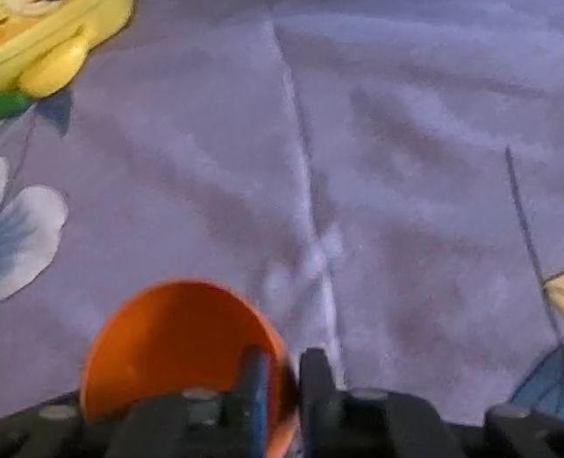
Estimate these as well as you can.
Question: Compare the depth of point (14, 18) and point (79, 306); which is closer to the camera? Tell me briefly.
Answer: Closer: point (79, 306)

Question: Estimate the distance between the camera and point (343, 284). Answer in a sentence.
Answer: The depth is 0.253 metres.

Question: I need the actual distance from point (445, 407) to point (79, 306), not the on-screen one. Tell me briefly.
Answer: Looks like 0.183 metres.

